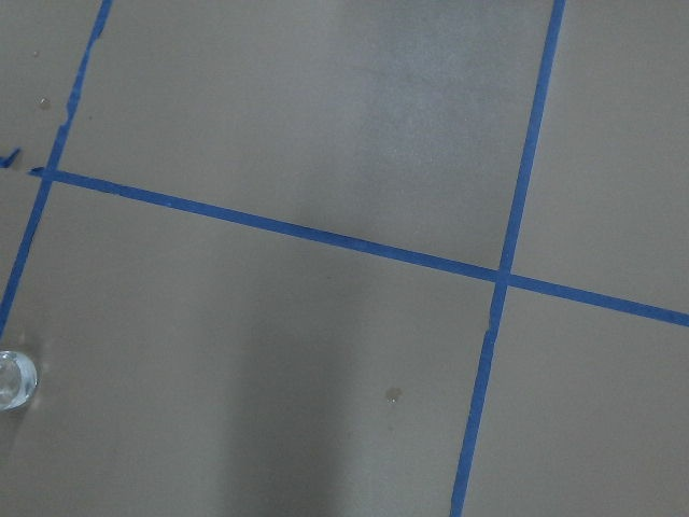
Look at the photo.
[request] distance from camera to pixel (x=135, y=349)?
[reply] ~16.3 inches
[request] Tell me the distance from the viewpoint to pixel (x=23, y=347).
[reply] ~16.5 inches
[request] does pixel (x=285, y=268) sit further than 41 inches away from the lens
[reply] no
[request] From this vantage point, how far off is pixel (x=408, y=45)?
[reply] ~17.4 inches
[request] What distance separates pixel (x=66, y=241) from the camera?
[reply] ~16.9 inches
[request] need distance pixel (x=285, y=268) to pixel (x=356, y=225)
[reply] ~2.8 inches
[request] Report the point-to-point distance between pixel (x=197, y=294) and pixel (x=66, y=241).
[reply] ~4.9 inches
